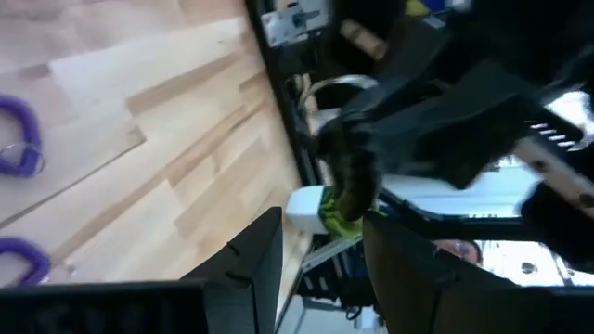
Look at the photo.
**Would moving the gripper 5.2 cm in its pointing direction leave it still before the purple spring keychain at [23, 170]? Return a boolean.**
true

**In which direction and by how much should the end effector translate sideways to align with the purple spring keychain at [23, 170] in centimeters?**
19.8 to the left

